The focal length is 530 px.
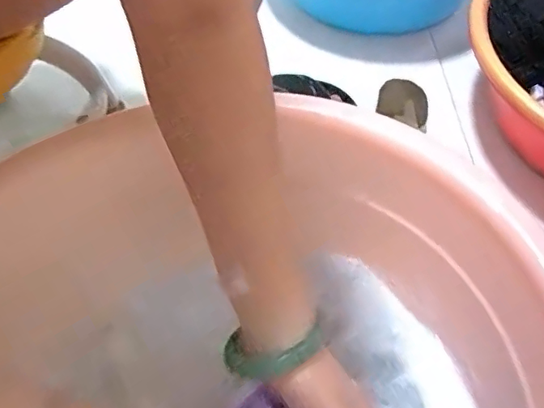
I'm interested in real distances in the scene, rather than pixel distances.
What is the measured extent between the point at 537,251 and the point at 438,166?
0.09 metres

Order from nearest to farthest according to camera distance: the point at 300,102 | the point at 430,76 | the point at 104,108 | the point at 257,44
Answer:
the point at 257,44
the point at 300,102
the point at 104,108
the point at 430,76

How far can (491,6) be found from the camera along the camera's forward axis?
0.54m

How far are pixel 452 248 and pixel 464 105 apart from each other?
0.31 meters

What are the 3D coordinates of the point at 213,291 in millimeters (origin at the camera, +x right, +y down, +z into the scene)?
(-45, 70, 473)

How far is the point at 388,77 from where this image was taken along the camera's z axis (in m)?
0.67

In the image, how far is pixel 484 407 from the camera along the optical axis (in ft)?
1.31

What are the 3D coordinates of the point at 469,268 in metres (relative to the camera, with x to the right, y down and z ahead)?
(0.144, 0.047, 0.377)

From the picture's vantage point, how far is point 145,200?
473 millimetres

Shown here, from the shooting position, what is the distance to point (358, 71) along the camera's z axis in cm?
68.8

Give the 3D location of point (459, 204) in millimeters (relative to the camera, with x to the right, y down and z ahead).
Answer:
(131, 1, 357)

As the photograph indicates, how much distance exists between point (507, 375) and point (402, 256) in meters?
0.13

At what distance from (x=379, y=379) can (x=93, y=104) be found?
397mm

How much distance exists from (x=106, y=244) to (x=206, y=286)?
0.09 metres

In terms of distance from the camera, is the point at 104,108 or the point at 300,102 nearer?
the point at 300,102

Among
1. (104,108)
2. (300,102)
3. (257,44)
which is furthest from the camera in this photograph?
(104,108)

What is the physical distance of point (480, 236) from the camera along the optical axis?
1.156ft

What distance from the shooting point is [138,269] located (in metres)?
0.47

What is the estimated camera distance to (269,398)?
1.348ft

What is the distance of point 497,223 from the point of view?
34.1cm

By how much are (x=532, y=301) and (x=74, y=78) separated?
485 millimetres
